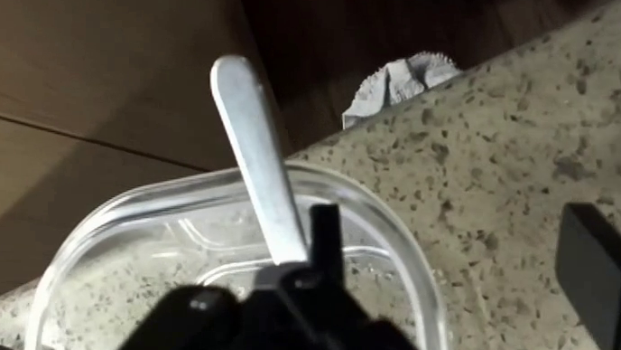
Compared with the metal utensil @ (258, 156), is the spot at (552, 279) closer to the camera? True or false?
False.
Compared with the spot at (340, 145), is the spot at (273, 193) closer to the camera? True or false?
True.
Compared with the spot at (443, 268), is the spot at (245, 20) closer to the camera? True or false?
False.
